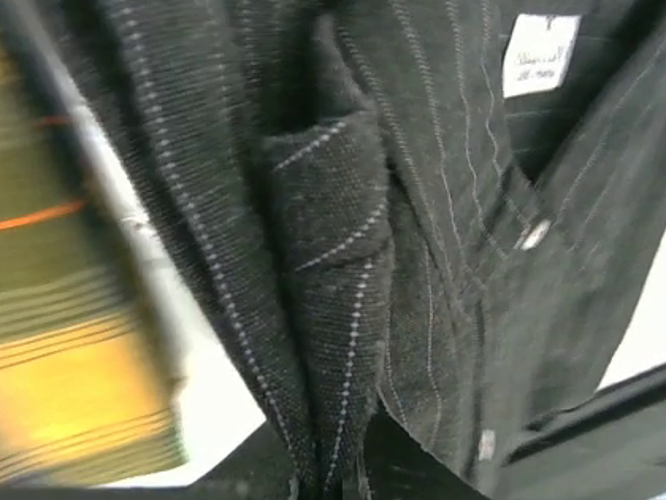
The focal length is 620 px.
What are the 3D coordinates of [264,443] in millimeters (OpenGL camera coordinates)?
(-10, -29, -92)

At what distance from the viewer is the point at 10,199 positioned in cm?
18.4

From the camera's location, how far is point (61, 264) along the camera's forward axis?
0.653 feet

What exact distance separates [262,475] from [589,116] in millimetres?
195

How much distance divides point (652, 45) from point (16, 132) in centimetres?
21.2

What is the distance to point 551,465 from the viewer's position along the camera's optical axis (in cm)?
39.8

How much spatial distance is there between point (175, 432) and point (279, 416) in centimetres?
16.1

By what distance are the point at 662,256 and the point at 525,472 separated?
6.50 inches

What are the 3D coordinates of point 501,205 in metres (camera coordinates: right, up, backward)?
(0.059, 0.015, -0.219)

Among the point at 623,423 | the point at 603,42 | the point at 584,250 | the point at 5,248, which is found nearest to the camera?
the point at 5,248

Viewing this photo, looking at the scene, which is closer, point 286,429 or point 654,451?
point 286,429

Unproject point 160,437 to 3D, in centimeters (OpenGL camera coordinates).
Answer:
(-6.8, -7.4, -24.2)

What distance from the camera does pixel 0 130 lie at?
0.574 feet

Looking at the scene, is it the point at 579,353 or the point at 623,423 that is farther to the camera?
the point at 623,423

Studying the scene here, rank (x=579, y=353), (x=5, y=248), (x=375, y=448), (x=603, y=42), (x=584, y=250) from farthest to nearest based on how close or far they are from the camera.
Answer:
(x=579, y=353), (x=584, y=250), (x=603, y=42), (x=5, y=248), (x=375, y=448)

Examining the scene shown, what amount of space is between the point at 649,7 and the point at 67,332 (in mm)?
231

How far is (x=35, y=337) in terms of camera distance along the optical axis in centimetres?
20.6

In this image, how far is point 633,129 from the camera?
0.794 ft

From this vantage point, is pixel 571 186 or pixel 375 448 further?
pixel 571 186

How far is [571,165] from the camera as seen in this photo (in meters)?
0.232

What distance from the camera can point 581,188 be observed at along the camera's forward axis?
0.243 m

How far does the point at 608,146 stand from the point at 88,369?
21.0 centimetres

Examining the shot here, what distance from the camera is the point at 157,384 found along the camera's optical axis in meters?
0.237
